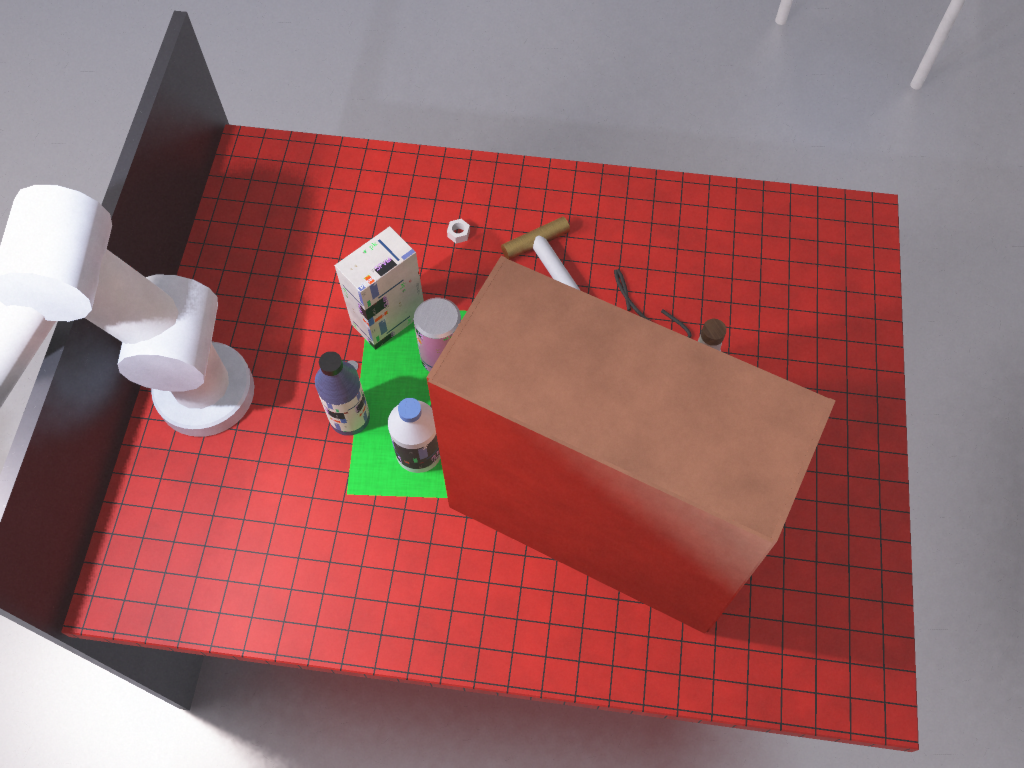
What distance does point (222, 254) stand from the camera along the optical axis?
162.7 centimetres

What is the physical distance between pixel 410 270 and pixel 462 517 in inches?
13.96

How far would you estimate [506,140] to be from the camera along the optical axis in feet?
8.18

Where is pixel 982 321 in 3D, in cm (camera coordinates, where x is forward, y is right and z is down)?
(227.1, 103.7, -13.8)

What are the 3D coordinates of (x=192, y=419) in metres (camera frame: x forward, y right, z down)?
(1.464, -0.454, 0.050)

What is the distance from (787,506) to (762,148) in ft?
5.41

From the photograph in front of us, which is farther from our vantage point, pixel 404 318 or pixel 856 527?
pixel 404 318

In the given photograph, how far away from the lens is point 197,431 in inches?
57.85

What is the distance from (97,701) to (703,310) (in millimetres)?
1323

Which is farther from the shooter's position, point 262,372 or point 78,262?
point 262,372

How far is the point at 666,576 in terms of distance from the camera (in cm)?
124.2

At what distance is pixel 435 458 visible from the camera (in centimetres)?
144.9

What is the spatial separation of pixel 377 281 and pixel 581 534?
1.468ft

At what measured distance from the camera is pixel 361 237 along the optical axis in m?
1.64

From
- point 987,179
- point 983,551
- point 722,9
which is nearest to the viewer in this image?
point 983,551

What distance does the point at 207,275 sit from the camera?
1.61 meters

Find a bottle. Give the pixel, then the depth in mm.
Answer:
(341, 395), 1377 mm

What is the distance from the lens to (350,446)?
1483 mm
